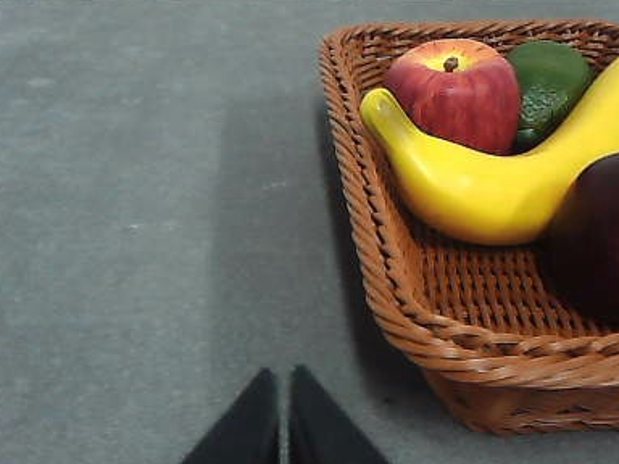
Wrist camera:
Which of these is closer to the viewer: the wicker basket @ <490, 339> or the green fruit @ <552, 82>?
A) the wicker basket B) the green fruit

A

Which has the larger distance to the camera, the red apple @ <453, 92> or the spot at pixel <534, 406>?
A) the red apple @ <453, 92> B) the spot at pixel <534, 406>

A

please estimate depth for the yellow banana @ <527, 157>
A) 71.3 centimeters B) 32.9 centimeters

B

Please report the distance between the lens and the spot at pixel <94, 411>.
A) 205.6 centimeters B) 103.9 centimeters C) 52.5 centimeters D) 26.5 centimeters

D

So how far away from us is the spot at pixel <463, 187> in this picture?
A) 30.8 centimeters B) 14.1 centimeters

A

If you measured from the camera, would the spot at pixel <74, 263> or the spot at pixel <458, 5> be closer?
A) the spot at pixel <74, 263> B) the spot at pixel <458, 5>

A

